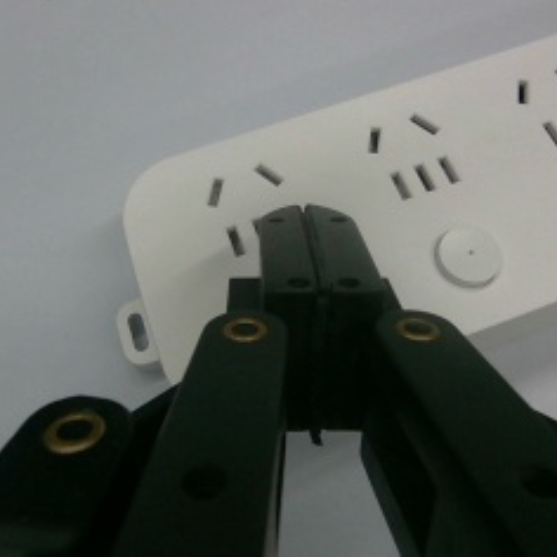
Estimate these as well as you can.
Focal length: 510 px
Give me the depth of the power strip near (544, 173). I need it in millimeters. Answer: roughly 126 mm
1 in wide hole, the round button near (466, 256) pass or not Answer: yes
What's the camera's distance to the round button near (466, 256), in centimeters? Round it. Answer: roughly 12 cm
